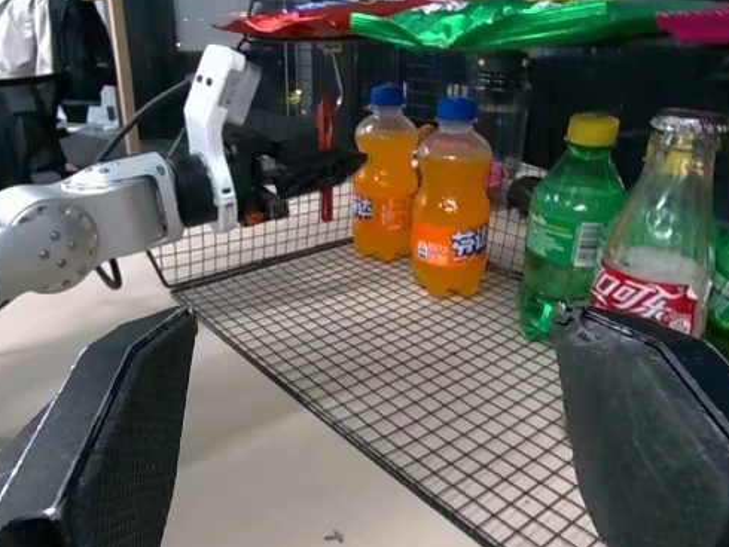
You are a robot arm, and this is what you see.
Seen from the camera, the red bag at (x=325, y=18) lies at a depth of thirty-two centimetres.
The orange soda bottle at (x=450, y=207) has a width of five centimetres.
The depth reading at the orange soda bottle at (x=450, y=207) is forty-four centimetres.
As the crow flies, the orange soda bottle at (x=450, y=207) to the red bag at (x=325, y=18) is eighteen centimetres.
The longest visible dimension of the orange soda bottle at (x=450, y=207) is fifteen centimetres.
